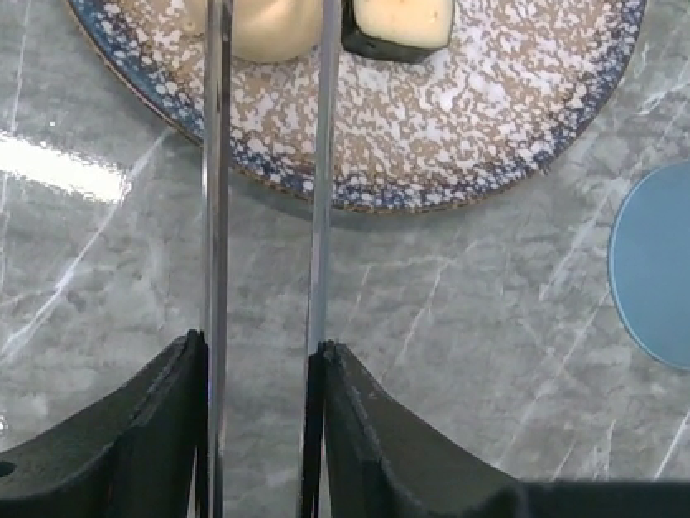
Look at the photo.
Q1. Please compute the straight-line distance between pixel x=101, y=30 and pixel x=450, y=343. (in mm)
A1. 191

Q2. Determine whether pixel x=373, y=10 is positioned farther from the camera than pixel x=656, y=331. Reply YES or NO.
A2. NO

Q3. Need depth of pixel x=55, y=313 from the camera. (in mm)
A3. 233

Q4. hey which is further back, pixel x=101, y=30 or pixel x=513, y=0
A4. pixel x=513, y=0

